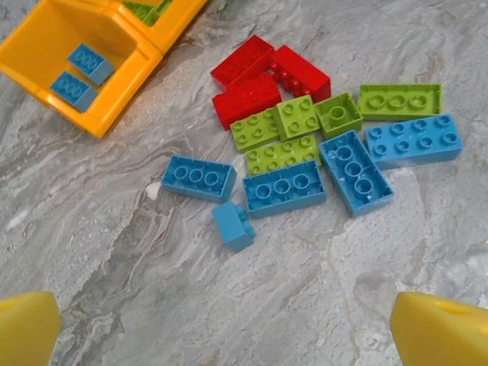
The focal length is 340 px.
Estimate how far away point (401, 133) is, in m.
0.262
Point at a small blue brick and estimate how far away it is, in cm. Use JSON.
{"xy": [208, 180], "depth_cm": 30.4}
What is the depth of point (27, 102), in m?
0.474
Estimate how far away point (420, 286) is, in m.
0.236
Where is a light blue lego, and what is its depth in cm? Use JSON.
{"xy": [236, 231], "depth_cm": 26.4}
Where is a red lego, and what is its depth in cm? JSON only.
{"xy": [249, 60], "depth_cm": 34.2}
